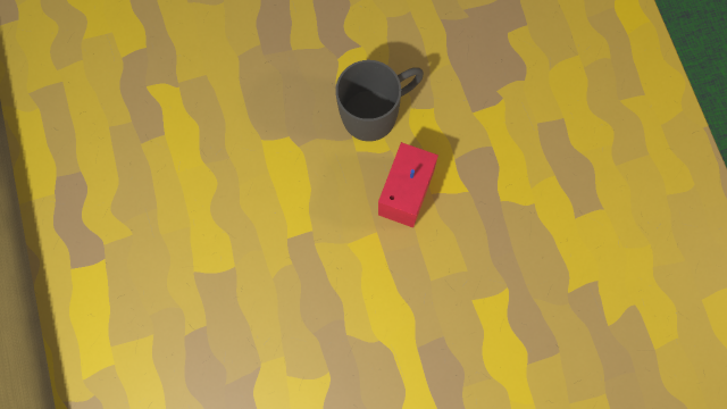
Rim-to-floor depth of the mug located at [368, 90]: 86 millimetres
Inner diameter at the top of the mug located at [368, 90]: 78 millimetres
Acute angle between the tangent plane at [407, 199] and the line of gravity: 90°
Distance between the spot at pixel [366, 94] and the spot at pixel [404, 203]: 194 millimetres
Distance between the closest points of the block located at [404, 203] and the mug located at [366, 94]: 34 millimetres
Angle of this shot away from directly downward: 14°
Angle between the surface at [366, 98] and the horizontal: 1°
